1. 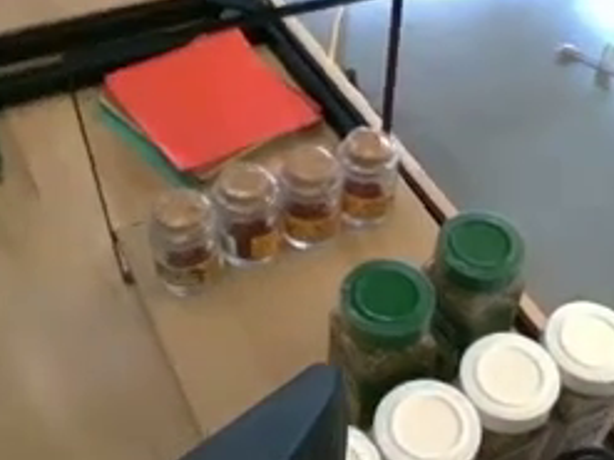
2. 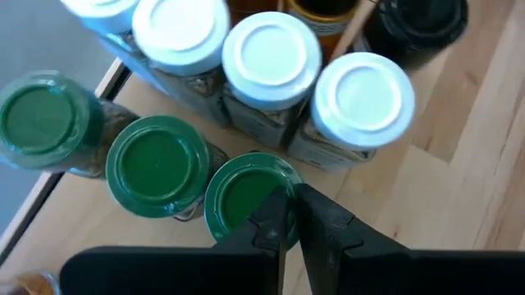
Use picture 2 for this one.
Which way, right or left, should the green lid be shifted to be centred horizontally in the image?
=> Right
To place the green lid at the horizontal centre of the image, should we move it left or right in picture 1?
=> Left
